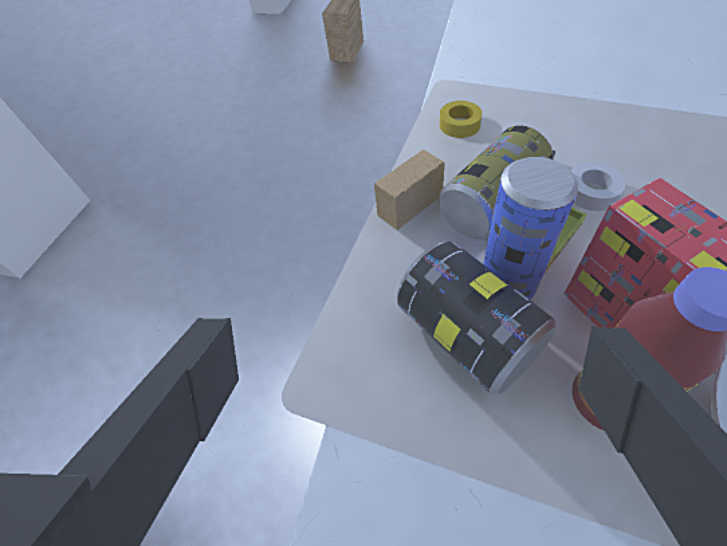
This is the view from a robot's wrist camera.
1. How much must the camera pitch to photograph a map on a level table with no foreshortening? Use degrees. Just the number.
35
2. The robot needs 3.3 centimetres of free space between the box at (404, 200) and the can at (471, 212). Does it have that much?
no
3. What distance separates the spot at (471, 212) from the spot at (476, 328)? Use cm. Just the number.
13.9
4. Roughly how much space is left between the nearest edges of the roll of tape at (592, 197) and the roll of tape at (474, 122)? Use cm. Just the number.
13.2
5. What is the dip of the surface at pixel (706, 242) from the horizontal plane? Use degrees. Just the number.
0
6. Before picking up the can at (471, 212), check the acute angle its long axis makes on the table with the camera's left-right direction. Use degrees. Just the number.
47
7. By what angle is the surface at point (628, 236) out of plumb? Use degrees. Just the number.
0
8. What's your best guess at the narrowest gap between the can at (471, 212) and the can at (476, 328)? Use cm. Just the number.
4.5
